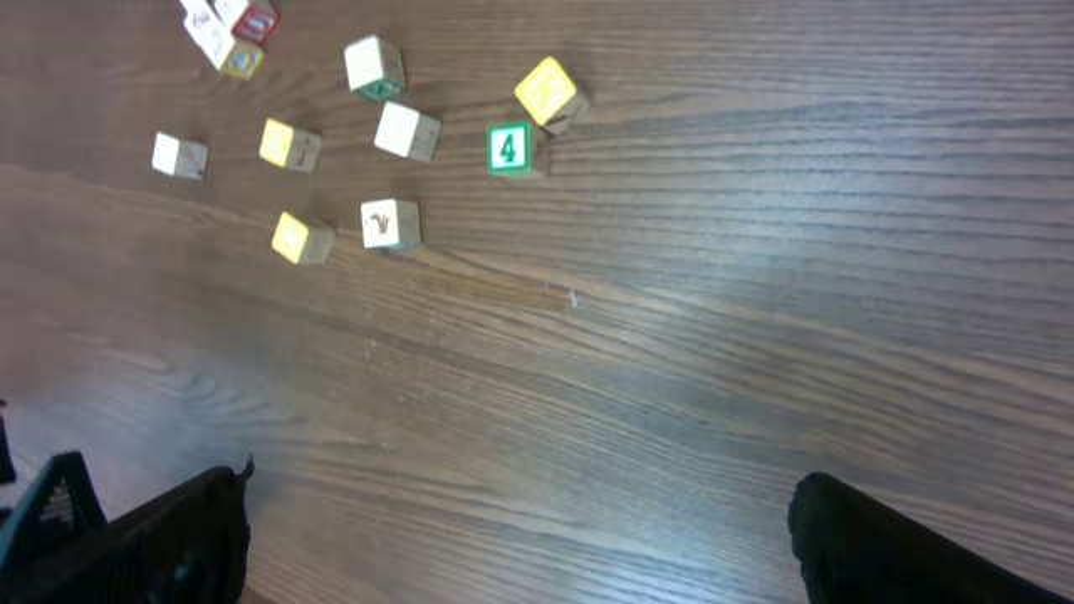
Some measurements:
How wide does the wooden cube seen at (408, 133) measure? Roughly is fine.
41mm

